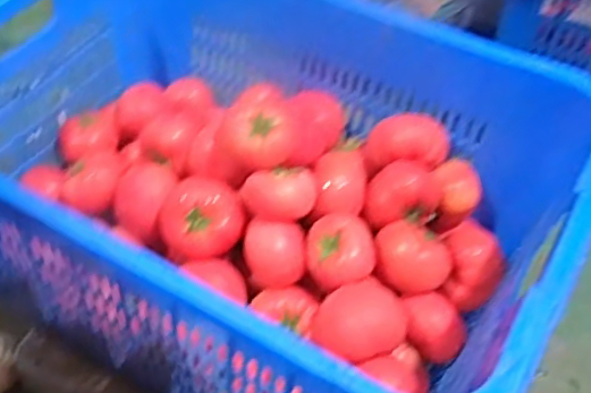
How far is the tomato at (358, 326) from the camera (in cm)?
66.6
